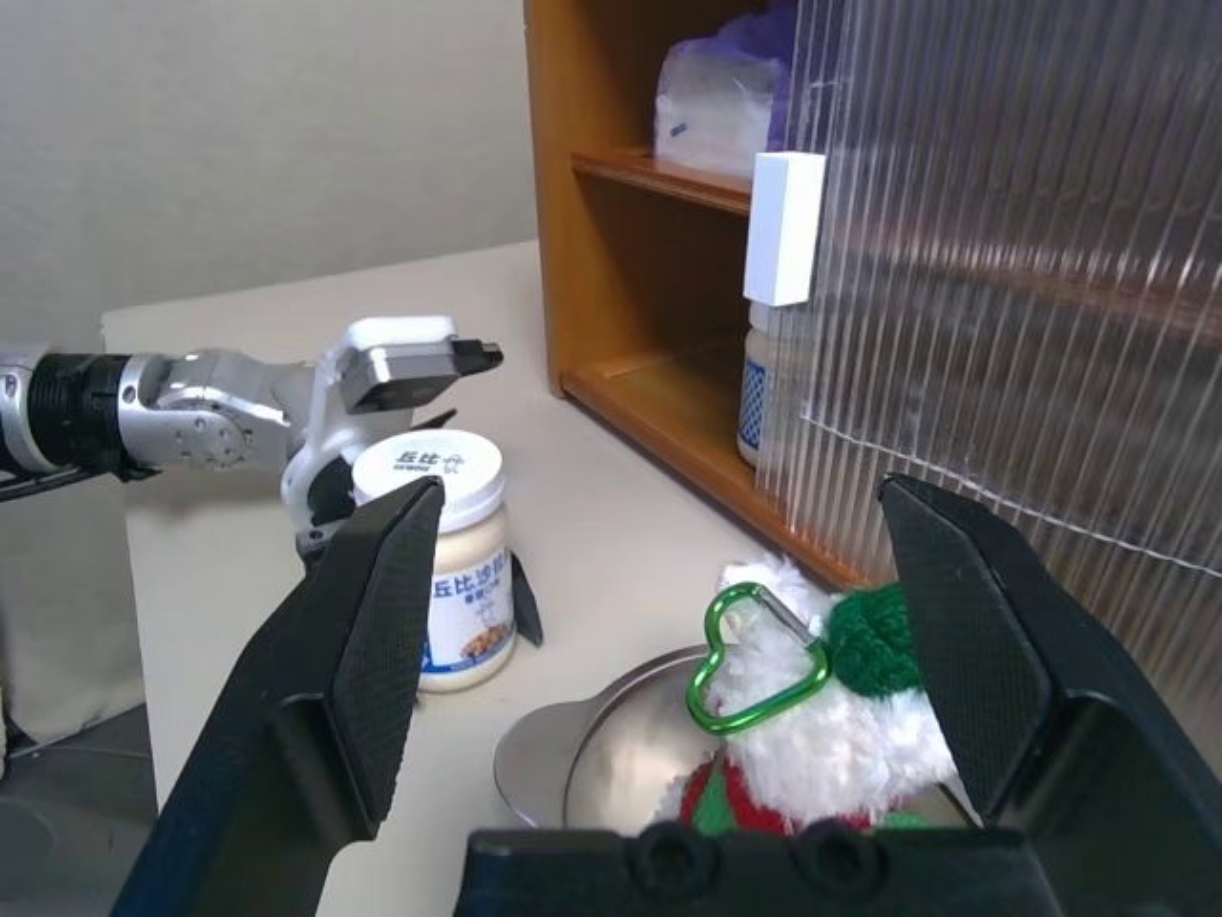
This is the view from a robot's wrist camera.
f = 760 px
Does the green heart-shaped clip fail to be farther from the lens than the white bottle at (468, 648)? yes
Does the green heart-shaped clip sit sideways between the white bottle at (468, 648) and the image's right edge? yes
If this picture were rotated 180 degrees, would the green heart-shaped clip end up to the left or right of the white bottle at (468, 648)? left
If the white bottle at (468, 648) and the green heart-shaped clip were towed in a line straight toward the camera, would the white bottle at (468, 648) be in front? no
